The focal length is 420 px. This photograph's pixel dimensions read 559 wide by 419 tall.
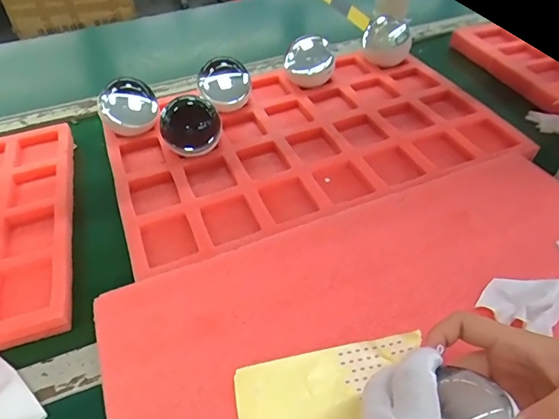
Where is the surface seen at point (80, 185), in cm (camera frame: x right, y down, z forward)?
(-27.6, -3.3, 58.8)

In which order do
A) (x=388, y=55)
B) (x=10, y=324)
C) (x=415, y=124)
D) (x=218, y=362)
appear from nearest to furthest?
(x=218, y=362), (x=10, y=324), (x=415, y=124), (x=388, y=55)

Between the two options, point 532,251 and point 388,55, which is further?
point 388,55

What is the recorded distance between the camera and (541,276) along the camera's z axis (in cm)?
38.7

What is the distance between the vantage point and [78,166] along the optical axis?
24.37 inches

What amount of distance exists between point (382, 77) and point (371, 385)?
0.502m

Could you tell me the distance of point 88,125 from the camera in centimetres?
64.9

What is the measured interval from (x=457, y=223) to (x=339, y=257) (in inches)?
4.94

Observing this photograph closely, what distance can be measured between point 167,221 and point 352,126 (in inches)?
11.50

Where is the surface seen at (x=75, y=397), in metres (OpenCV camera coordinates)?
(-0.172, 0.159, 0.358)

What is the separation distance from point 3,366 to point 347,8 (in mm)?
835

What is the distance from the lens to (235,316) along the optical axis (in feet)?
1.224

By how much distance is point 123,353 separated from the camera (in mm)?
348

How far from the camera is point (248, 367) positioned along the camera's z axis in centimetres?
33.5

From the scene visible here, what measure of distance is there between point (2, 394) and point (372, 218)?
0.366 m

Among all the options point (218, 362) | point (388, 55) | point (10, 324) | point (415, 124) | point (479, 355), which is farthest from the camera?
point (388, 55)

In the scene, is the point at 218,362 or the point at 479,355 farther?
the point at 218,362

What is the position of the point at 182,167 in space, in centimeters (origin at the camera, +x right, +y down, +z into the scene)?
(-11.9, -5.2, 52.5)

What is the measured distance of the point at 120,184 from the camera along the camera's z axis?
51.0 centimetres

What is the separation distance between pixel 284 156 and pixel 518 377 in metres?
0.347

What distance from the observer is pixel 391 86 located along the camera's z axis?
2.072 feet

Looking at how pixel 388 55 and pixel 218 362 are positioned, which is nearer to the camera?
pixel 218 362

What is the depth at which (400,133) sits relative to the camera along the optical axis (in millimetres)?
562
